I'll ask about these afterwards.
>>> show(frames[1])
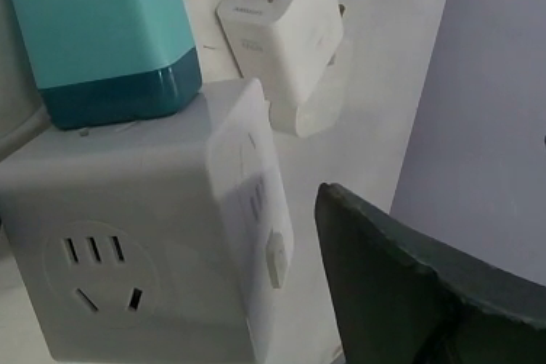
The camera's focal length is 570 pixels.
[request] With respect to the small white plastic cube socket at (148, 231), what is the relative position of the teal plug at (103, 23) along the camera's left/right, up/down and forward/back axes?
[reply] 1 centimetre to the left, 5 centimetres up, 1 centimetre forward
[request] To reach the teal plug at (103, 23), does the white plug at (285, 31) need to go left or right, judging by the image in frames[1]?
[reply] Left
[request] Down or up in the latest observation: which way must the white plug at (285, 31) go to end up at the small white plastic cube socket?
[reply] Down
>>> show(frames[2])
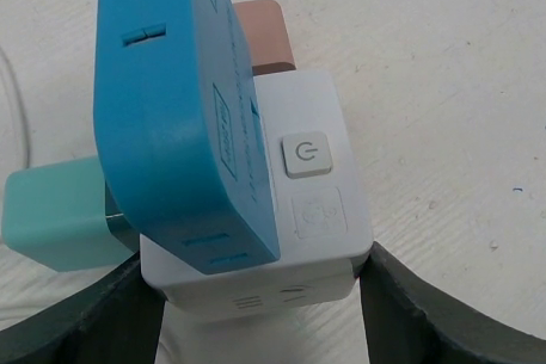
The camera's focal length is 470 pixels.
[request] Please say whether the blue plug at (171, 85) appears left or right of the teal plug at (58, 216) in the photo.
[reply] Right
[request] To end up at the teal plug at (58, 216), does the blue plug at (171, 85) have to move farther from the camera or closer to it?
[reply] Farther
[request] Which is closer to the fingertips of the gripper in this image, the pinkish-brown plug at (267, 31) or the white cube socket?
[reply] The white cube socket
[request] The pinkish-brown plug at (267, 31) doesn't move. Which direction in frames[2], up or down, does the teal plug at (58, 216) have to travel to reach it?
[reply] Up
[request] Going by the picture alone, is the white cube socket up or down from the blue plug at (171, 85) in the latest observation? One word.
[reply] Down
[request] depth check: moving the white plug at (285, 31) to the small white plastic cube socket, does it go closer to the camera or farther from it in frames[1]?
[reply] Closer
